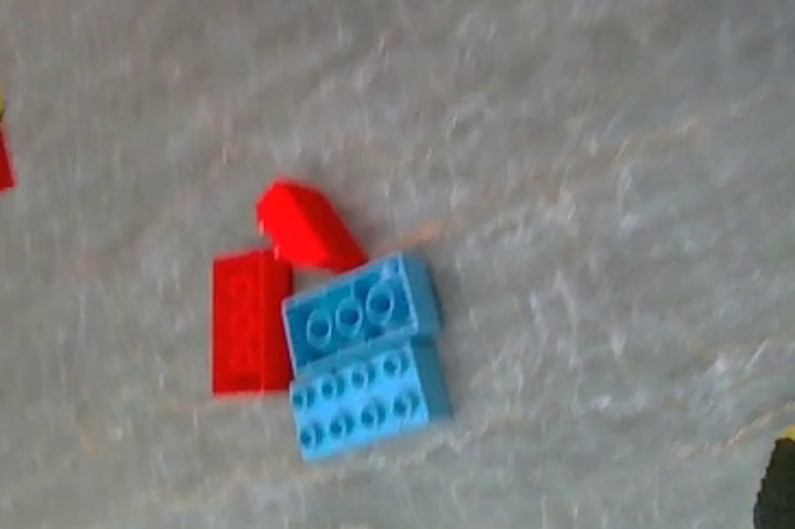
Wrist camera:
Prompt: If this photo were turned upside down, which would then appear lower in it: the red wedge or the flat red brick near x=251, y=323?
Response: the red wedge

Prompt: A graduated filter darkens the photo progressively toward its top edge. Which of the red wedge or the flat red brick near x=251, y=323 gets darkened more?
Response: the red wedge

